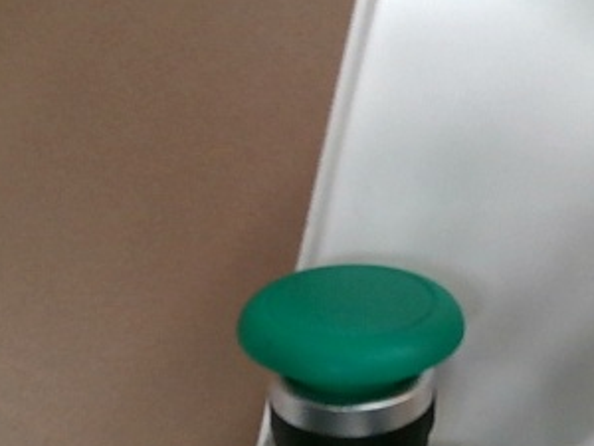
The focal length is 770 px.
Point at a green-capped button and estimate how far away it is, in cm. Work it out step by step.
Position in the image: (347, 332)
Edge pixels: (238, 333), (462, 333)
Span in the image = 462 - 238 = 224 px
Real span: about 4.2 cm
Distance from the camera = focal length * real span / span in the image = 770 * 4.2 / 224 = 14.4 cm
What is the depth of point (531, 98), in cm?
17.9
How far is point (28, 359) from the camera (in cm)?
26.8
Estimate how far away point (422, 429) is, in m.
0.141
